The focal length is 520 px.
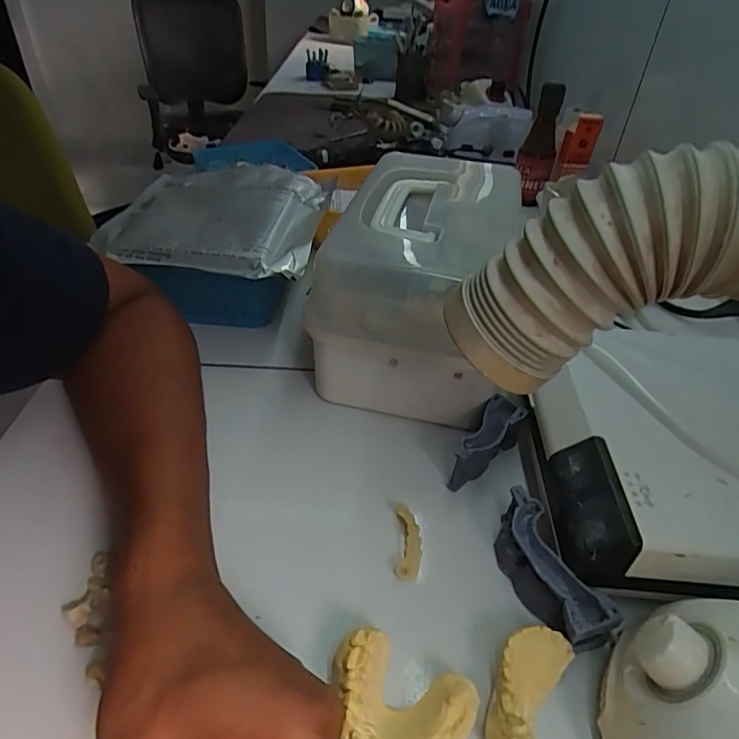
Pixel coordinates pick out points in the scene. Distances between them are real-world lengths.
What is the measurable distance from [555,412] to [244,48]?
5.157ft

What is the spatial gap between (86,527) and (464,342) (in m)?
0.25

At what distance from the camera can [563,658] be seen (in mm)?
265

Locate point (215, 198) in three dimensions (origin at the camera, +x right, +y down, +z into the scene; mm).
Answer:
(-141, -157, 476)

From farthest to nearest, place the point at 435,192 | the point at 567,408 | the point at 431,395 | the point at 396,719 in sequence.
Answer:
1. the point at 435,192
2. the point at 431,395
3. the point at 567,408
4. the point at 396,719

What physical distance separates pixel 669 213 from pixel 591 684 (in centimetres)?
23.9

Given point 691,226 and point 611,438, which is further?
point 611,438

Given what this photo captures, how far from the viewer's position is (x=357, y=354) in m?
0.37

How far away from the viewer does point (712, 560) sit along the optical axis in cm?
26.3

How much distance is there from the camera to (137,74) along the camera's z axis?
1.52 metres

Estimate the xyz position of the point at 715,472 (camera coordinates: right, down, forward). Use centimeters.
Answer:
(19.7, 5.9, 29.6)

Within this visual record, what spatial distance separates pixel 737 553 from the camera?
261 millimetres

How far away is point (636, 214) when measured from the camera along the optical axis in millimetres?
188

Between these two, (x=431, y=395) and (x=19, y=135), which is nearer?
(x=431, y=395)

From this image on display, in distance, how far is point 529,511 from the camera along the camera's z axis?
1.037 feet

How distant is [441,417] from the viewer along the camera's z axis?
1.308 feet

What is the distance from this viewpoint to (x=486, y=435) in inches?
14.01

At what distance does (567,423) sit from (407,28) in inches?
27.77

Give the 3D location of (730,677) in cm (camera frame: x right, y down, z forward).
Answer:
(14.6, 12.5, 21.0)

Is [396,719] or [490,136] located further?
[490,136]

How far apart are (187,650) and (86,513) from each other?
0.484ft

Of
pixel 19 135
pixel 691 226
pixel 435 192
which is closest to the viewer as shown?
pixel 691 226

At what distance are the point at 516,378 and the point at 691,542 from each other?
131 mm
